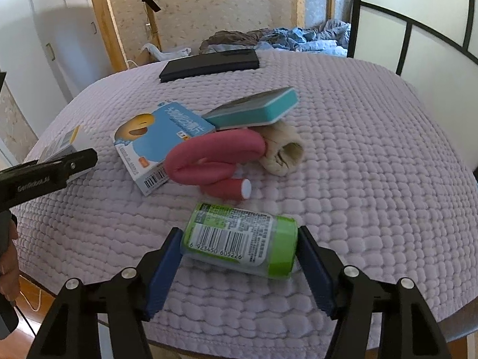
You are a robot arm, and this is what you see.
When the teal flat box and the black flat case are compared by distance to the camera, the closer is the teal flat box.
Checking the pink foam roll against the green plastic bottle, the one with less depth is the green plastic bottle.
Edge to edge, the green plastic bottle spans 3.2 centimetres.
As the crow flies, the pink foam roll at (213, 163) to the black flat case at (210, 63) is 21.7 centimetres.
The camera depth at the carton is 14.4 centimetres.
